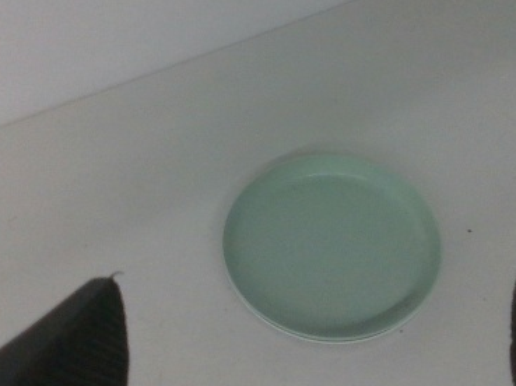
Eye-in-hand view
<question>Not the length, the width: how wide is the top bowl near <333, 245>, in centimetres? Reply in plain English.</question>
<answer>The top bowl near <333, 245> measures 18.9 cm across.</answer>
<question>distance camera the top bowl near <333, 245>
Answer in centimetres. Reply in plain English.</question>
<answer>Relative to the camera, the top bowl near <333, 245> sits at a depth of 56.3 cm.</answer>
